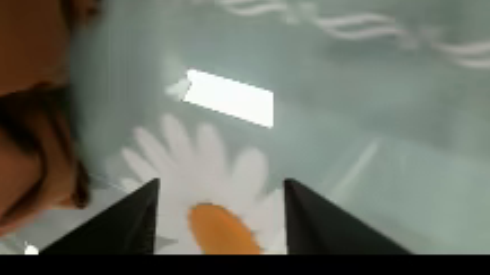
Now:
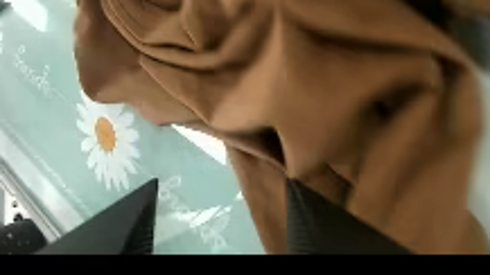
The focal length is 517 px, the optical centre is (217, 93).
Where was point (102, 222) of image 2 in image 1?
on the gripper
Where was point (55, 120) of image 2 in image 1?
out of view
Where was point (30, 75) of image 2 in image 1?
out of view
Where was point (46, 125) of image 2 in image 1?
out of view
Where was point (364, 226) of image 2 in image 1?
on the gripper
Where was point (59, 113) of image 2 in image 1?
out of view
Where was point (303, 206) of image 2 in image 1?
on the gripper
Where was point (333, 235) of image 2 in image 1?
on the gripper
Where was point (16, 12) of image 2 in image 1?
out of view
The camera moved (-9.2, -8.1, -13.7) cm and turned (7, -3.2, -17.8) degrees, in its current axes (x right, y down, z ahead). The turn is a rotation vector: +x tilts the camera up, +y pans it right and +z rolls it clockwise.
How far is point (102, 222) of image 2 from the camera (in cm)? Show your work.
In image 1: it moves with the camera, so can't triangulate
Depth ~ 15.1 cm
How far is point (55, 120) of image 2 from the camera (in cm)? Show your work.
In image 1: out of view, so can't triangulate
Depth ~ 64.7 cm
